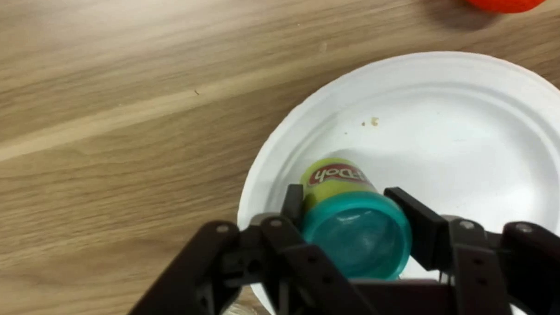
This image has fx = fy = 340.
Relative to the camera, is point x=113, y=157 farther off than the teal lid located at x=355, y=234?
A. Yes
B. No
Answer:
A
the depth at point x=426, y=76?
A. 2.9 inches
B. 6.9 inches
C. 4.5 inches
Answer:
B
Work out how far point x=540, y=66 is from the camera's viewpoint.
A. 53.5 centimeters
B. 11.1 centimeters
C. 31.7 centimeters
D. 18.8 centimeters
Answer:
D
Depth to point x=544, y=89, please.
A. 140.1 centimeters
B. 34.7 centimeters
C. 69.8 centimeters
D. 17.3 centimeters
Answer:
D
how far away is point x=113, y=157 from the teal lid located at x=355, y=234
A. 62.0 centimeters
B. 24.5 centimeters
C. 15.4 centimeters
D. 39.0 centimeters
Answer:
C
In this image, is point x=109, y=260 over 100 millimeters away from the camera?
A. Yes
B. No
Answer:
A
